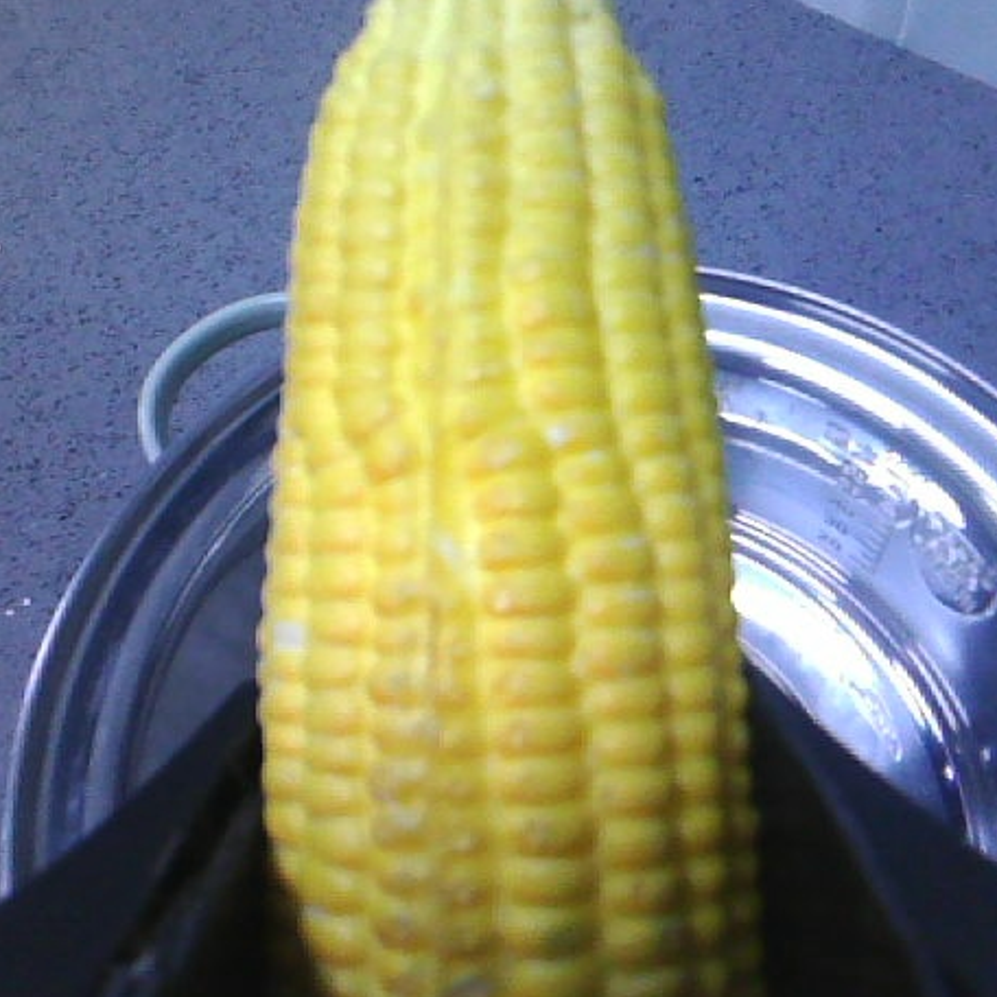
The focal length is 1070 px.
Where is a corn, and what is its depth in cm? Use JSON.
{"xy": [510, 814], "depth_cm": 8.1}
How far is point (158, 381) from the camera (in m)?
0.289
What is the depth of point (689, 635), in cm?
9.1
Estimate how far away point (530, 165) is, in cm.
10.0
